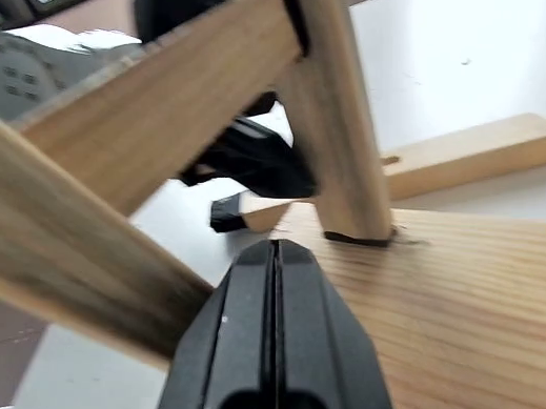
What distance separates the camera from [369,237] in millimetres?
156

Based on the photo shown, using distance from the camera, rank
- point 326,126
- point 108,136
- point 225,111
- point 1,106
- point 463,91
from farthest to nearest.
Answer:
point 463,91
point 1,106
point 326,126
point 225,111
point 108,136

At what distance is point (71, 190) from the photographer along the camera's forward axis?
6.7 centimetres

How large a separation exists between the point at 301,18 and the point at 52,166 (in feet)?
0.30

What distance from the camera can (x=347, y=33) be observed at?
0.12 m

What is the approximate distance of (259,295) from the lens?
71 mm

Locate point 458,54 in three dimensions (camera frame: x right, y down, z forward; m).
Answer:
(0.209, -0.168, 0.368)

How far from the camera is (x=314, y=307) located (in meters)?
0.07

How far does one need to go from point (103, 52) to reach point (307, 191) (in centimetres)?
15.9

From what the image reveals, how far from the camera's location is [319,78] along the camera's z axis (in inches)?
4.86

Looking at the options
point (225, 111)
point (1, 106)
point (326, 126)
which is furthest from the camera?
point (1, 106)

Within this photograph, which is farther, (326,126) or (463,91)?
(463,91)

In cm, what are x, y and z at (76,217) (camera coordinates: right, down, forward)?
(-4.1, 0.3, 6.8)

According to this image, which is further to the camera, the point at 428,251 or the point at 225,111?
the point at 428,251

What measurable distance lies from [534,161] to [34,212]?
0.25 m

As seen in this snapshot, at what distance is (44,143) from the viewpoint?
7.0cm

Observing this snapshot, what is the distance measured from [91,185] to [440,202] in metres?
0.20

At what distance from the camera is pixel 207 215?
28.0cm

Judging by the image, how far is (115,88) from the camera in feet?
0.26

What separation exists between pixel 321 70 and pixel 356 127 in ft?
0.08

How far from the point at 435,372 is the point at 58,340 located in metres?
0.23

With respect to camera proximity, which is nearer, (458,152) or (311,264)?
(311,264)

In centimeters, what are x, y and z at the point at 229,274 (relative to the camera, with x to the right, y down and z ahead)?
(-1.1, 1.8, 8.0)
